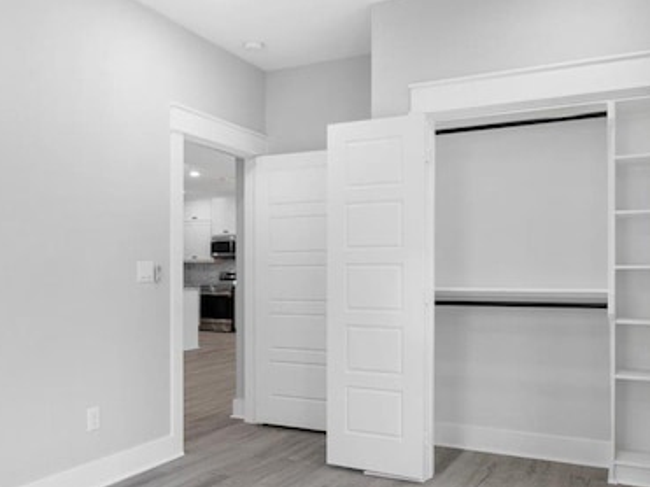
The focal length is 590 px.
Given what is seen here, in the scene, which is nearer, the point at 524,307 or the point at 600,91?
the point at 600,91

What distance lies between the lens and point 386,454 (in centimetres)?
346

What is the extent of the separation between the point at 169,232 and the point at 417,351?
1882 mm

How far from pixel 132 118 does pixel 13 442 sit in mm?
2003

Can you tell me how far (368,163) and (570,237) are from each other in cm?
142

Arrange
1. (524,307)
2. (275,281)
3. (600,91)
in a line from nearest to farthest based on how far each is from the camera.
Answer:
(600,91) < (524,307) < (275,281)

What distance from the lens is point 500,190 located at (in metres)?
4.00

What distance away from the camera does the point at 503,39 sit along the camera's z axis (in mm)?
3519

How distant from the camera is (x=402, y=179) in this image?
3.51 m

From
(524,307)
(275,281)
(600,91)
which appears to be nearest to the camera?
(600,91)

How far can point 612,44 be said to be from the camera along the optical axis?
324cm

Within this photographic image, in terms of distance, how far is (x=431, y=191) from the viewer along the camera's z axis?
3.54 metres

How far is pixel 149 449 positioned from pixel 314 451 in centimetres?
110

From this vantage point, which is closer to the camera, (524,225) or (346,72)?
(524,225)

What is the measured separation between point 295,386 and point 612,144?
9.59 feet

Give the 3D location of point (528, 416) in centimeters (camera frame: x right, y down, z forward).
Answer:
(137, 116, 378)

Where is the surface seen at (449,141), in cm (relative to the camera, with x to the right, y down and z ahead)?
(90, -72, 419)

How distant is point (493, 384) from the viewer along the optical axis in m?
3.92

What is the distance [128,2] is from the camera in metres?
3.88

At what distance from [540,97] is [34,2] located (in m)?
2.80

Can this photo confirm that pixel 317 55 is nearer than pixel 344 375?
No

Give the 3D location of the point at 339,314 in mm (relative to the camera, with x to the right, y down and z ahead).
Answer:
(98, 456, 3694)

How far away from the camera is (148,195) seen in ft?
12.9
